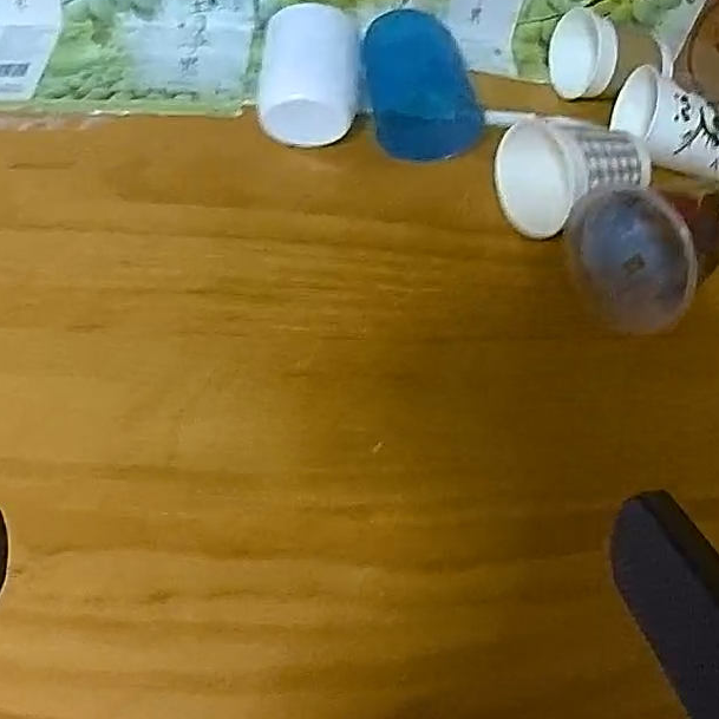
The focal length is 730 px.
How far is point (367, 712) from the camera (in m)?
0.28
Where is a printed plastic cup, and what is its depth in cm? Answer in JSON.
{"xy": [690, 137], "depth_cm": 44.9}
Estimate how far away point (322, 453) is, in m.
0.35
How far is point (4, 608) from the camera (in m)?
0.29
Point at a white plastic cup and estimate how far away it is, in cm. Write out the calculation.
Pixel: (309, 57)
Endpoints: (261, 71), (359, 79)
Size in pixels = sqrt((359 - 261)^2 + (79 - 71)^2) = 98 px
True size: about 6.2 cm
Depth = focal length * true size / size in pixels = 730 * 6.2 / 98 = 46.2 cm
